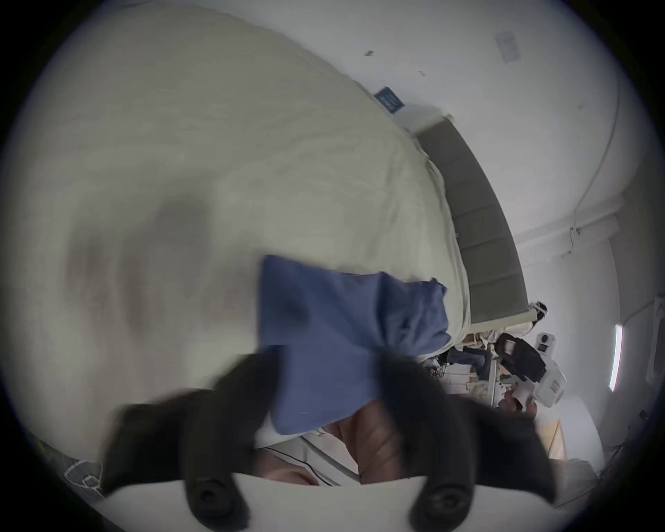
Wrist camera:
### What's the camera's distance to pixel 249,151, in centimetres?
19.4 cm

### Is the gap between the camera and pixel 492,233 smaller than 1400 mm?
yep

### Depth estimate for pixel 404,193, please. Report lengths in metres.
0.505 m

